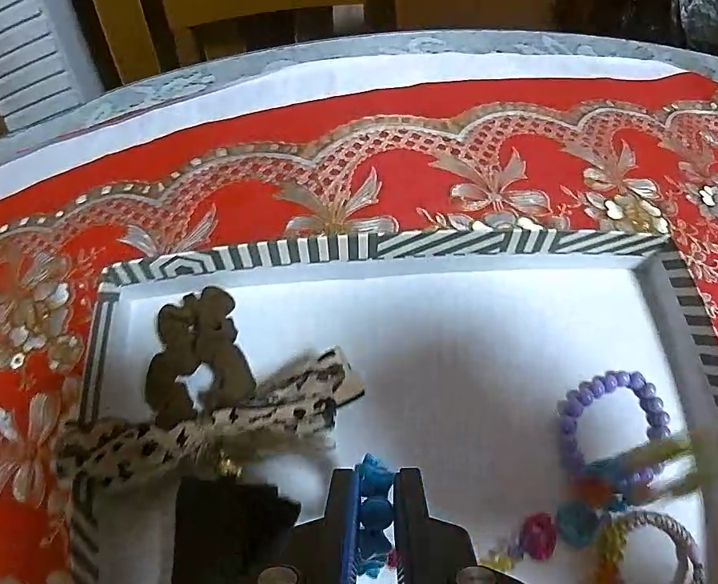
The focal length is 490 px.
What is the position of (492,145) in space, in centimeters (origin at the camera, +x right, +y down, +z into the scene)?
(9.6, -11.0, 34.2)

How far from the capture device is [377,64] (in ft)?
1.296

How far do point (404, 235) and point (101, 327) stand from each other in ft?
0.537

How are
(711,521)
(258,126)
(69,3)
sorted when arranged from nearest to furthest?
(711,521), (258,126), (69,3)

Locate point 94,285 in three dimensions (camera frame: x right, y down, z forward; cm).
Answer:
(-16.8, -0.9, 28.1)

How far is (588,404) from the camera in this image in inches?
9.18

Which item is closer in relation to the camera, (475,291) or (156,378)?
(156,378)

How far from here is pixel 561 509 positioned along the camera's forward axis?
0.672 feet

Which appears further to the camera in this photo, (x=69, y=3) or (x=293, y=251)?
(x=69, y=3)

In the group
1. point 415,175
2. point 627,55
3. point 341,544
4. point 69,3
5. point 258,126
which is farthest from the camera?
point 69,3

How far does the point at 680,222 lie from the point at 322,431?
29.9cm

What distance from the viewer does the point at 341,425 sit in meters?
0.231

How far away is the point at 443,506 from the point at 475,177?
0.706ft

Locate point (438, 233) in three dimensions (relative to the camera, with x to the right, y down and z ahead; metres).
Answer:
(0.040, -0.030, 0.249)

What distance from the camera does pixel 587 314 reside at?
263mm

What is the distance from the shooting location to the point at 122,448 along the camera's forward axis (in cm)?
19.0

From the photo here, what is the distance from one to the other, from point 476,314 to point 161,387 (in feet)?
0.552

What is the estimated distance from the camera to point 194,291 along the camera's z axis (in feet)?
0.876

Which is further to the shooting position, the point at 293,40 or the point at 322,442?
the point at 293,40

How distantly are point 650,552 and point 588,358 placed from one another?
112 millimetres

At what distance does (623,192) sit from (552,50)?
20.7 cm

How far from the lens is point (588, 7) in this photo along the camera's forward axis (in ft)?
2.309

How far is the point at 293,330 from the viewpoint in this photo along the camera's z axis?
0.258 metres
